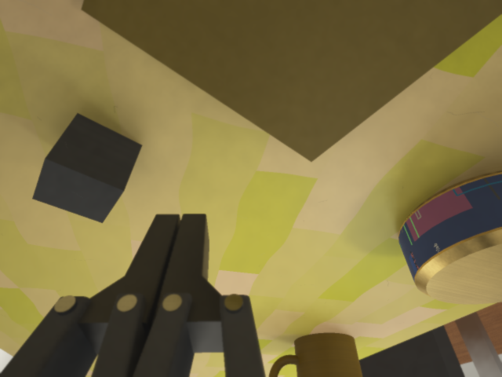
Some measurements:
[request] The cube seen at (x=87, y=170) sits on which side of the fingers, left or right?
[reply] left
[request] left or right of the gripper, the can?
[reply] right
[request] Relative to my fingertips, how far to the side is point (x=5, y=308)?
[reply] left 21.2 cm
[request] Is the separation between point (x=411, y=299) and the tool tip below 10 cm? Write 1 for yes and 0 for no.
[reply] 0
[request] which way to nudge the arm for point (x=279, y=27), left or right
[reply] right
